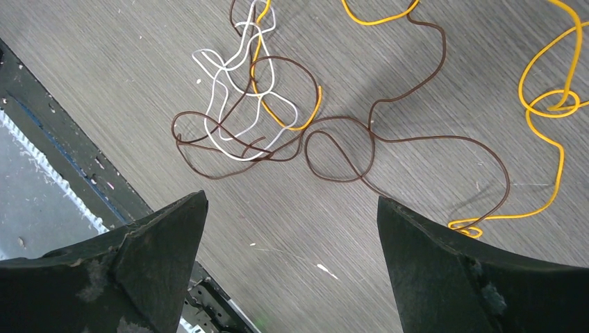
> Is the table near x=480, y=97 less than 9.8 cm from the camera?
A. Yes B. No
B.
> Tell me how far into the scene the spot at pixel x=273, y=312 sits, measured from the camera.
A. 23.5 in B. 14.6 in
B.
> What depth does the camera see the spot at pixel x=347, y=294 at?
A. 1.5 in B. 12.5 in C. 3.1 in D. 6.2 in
B.
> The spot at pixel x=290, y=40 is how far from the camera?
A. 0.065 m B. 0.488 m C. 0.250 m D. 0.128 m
C.
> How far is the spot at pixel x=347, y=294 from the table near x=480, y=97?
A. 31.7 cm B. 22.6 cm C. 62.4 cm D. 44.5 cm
B.
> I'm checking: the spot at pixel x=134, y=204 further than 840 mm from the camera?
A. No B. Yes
A.
